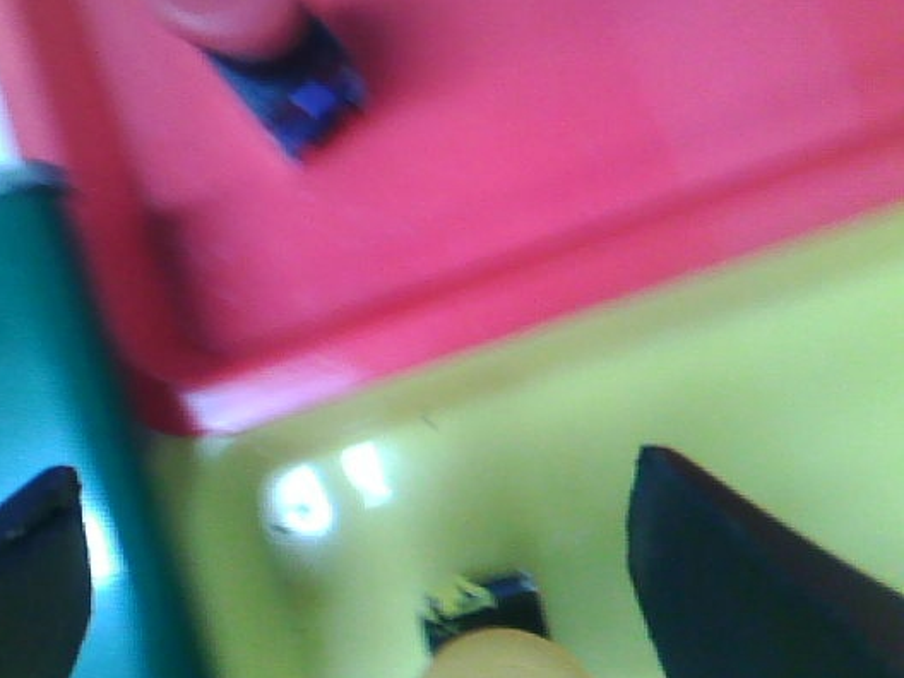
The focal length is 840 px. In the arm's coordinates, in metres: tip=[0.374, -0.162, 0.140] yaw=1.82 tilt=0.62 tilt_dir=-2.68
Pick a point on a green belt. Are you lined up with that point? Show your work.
Green belt: pixel (463, 600)
Where the gripper would land if it went straight down: (427, 511)
Offset right in the picture ≈ 0.008 m
Offset up in the picture ≈ -0.023 m
Picture right, in the arm's axes = (cos(yaw), sin(yaw)) = (cos(1.82), sin(1.82)) = (-0.247, 0.969)
Picture up, in the arm's axes = (-sin(yaw), cos(yaw)) = (-0.969, -0.247)
Move = offset right * picture right + offset up * picture up = 0.008 * (-0.247, 0.969) + (-0.023) * (-0.969, -0.247) = (0.020, 0.013) m
Target = tip + move = (0.374, -0.162) + (0.020, 0.013) = (0.394, -0.149) m
Distance to move = sqrt(0.020^2 + 0.013^2) = 0.024 m
Lined up (within 0.02 m)? 0.024 >= 0.02, so no
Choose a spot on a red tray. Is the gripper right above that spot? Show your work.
Red tray: pixel (579, 142)
Where the gripper would land if it went straight down: (427, 511)
Offset right in the picture ≈ 0.049 m
Offset up in the picture ≈ 0.098 m
Picture right, in the arm's axes = (cos(yaw), sin(yaw)) = (cos(1.82), sin(1.82)) = (-0.247, 0.969)
Picture up, in the arm's axes = (-sin(yaw), cos(yaw)) = (-0.969, -0.247)
Move = offset right * picture right + offset up * picture up = 0.049 * (-0.247, 0.969) + 0.098 * (-0.969, -0.247) = (-0.107, 0.023) m
Target = tip + move = (0.374, -0.162) + (-0.107, 0.023) = (0.267, -0.139) m
Distance to move = sqrt((-0.107)^2 + 0.023^2) = 0.109 m
Lined up (within 0.02 m)? 0.109 >= 0.02, so no
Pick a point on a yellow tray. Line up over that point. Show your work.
Yellow tray: pixel (766, 396)
Where the gripper would land if it went straight down: (427, 511)
Offset right in the picture ≈ 0.091 m
Offset up in the picture ≈ 0.026 m
Picture right, in the arm's axes = (cos(yaw), sin(yaw)) = (cos(1.82), sin(1.82)) = (-0.247, 0.969)
Picture up, in the arm's axes = (-sin(yaw), cos(yaw)) = (-0.969, -0.247)
Move = offset right * picture right + offset up * picture up = 0.091 * (-0.247, 0.969) + 0.026 * (-0.969, -0.247) = (-0.048, 0.082) m
Target = tip + move = (0.374, -0.162) + (-0.048, 0.082) = (0.326, -0.080) m
Distance to move = sqrt((-0.048)^2 + 0.082^2) = 0.095 m
Lined up before the move (within 0.02 m)? 0.095 >= 0.02, so no
